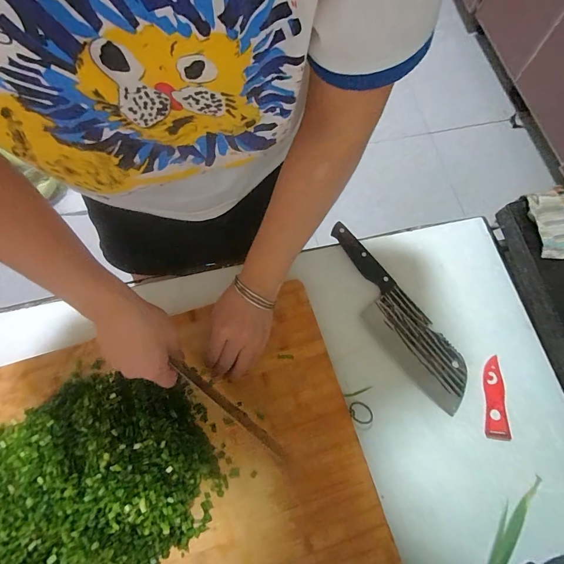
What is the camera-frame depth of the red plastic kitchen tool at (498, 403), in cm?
45.6
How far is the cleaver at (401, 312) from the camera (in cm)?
48.9
